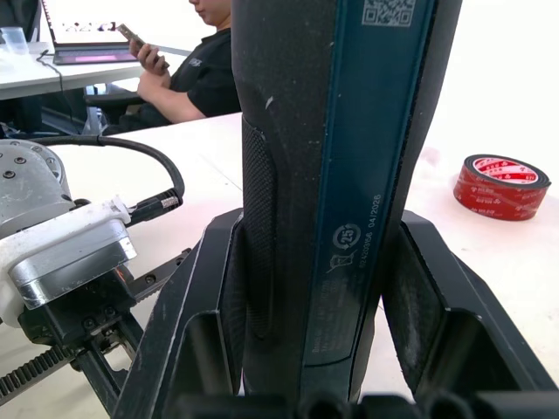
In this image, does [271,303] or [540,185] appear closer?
[271,303]

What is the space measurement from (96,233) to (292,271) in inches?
3.78

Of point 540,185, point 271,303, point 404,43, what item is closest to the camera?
point 404,43

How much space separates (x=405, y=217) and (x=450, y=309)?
26 mm

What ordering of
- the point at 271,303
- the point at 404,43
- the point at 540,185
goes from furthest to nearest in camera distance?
the point at 540,185
the point at 271,303
the point at 404,43

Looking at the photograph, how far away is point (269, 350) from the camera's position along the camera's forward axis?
85 mm

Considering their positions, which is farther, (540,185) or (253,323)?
(540,185)

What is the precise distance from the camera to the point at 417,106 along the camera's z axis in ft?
0.20

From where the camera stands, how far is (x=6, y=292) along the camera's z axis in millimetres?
122

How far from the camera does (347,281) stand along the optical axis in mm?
72

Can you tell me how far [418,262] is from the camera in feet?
0.22

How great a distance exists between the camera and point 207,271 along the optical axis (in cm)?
6.5

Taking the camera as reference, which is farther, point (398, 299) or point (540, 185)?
point (540, 185)

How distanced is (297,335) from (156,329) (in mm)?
34

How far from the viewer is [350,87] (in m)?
0.06

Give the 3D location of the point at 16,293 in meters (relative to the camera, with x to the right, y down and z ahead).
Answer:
(-0.095, 0.031, 0.122)

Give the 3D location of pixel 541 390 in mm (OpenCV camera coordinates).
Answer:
(40, 28, 52)

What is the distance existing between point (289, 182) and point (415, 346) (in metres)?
0.04

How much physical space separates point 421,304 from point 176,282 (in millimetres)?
46

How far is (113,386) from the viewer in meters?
0.15

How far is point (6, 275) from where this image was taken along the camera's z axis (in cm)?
11.5

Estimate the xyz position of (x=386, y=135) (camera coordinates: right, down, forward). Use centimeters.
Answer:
(1.9, -1.3, 6.0)

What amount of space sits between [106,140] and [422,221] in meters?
0.22
